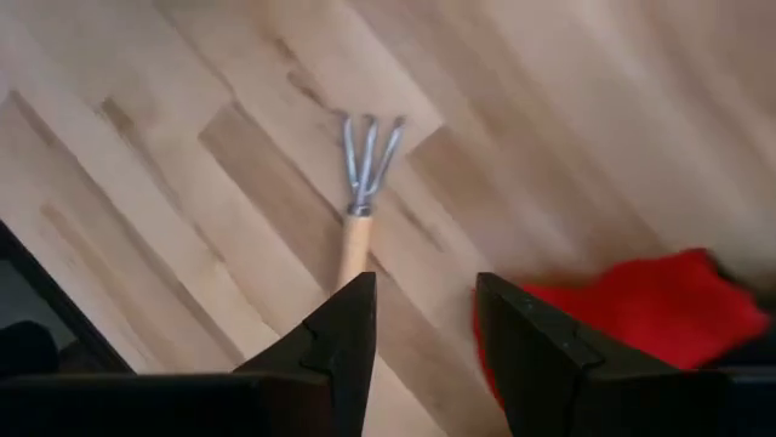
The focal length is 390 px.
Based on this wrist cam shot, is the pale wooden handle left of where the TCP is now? Yes
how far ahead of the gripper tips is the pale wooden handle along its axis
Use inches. Approximately 5.6 in
